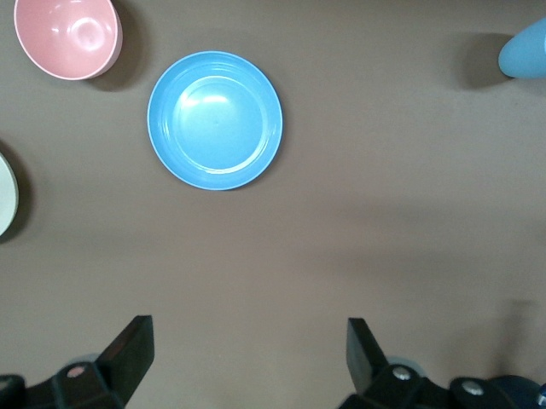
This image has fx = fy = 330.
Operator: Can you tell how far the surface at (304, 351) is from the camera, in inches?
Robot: 23.1 in.
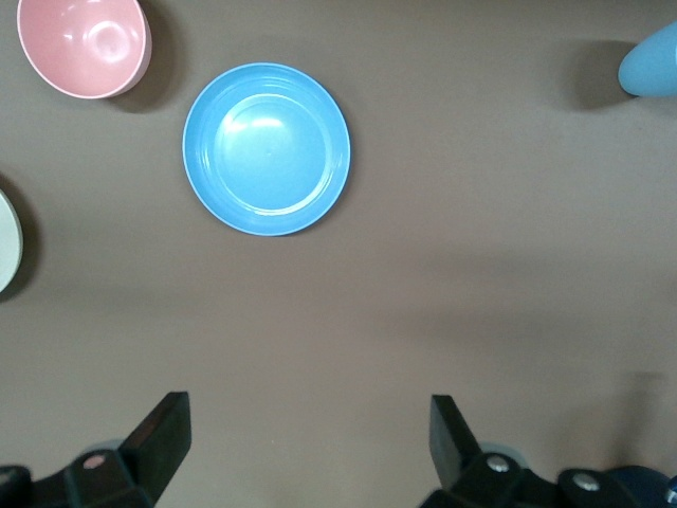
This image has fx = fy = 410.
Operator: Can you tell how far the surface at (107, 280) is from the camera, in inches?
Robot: 21.5 in.
